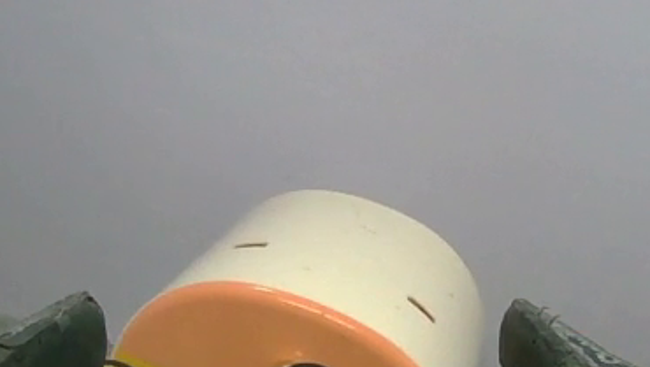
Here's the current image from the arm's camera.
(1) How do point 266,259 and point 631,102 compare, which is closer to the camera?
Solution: point 266,259
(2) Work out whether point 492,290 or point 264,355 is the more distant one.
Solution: point 492,290
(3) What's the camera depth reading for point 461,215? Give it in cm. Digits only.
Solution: 65.1
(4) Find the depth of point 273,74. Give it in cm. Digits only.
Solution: 61.7
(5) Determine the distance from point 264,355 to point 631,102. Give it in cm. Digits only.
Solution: 36.1
